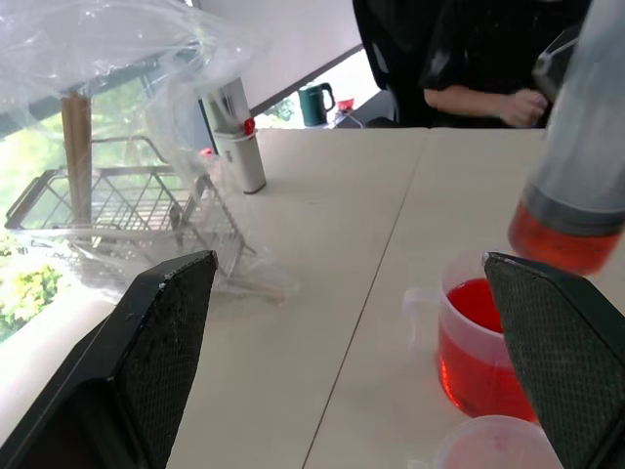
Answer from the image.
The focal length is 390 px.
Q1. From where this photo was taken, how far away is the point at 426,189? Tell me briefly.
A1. It's about 56.0 centimetres away.

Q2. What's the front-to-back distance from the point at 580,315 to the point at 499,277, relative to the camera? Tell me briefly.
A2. Something like 2.9 centimetres.

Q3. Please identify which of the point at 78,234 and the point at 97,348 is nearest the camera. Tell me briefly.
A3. The nearer one is the point at 97,348.

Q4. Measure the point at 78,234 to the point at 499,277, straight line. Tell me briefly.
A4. Around 37.2 centimetres, point to point.

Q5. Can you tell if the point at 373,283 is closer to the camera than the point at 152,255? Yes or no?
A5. no

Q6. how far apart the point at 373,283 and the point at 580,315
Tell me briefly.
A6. My estimate is 35.5 centimetres.

